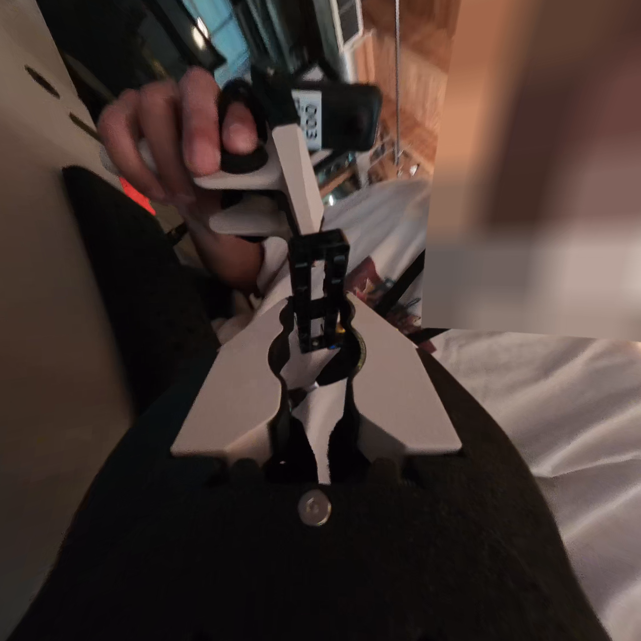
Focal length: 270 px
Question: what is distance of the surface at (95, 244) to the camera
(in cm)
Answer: 21.5 cm.

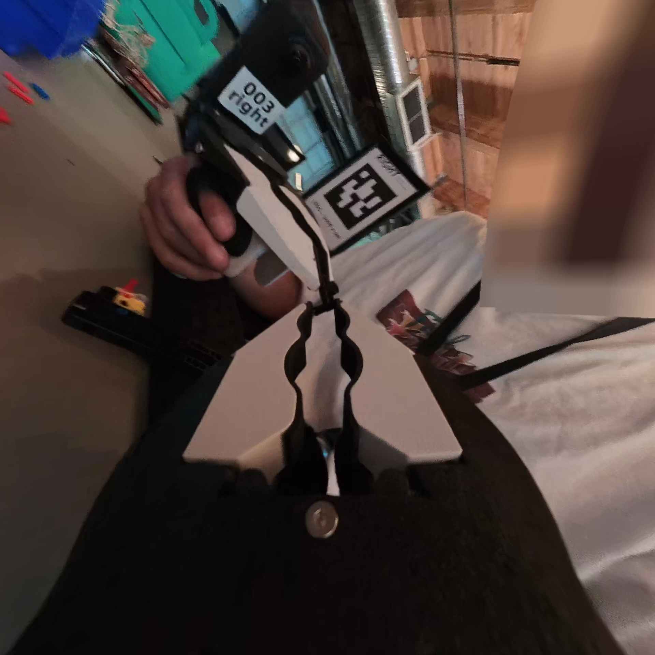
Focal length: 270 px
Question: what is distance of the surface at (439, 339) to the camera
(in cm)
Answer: 28.3 cm.

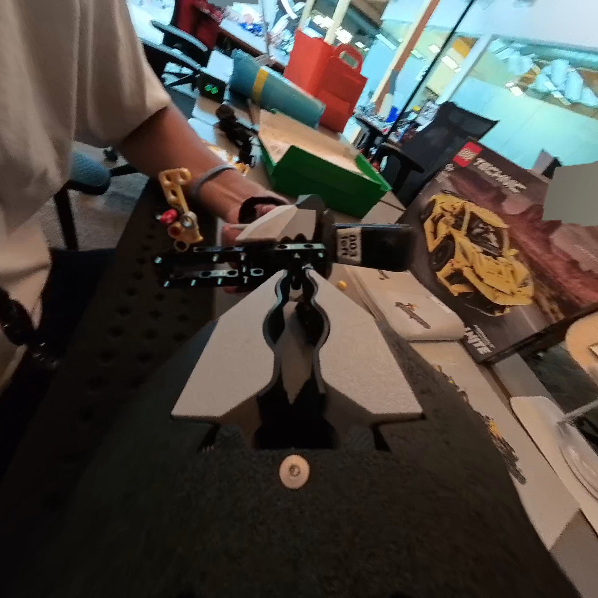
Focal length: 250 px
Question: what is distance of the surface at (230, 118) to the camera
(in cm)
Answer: 63.3 cm.

